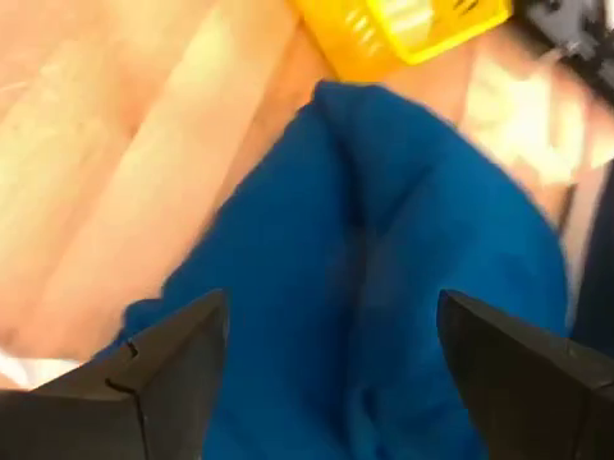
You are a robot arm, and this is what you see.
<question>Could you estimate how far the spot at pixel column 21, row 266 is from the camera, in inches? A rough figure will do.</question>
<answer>Around 6 in.</answer>
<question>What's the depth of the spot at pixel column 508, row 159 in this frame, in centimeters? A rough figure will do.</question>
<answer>Somewhere near 33 cm.</answer>
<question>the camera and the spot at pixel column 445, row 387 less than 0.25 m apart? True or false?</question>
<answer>True</answer>
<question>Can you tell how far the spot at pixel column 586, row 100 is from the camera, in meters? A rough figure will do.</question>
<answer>About 0.41 m from the camera.</answer>
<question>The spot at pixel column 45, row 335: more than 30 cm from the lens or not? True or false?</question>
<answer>False</answer>
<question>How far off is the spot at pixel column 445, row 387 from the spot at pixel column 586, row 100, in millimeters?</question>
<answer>Straight line: 401 mm.</answer>
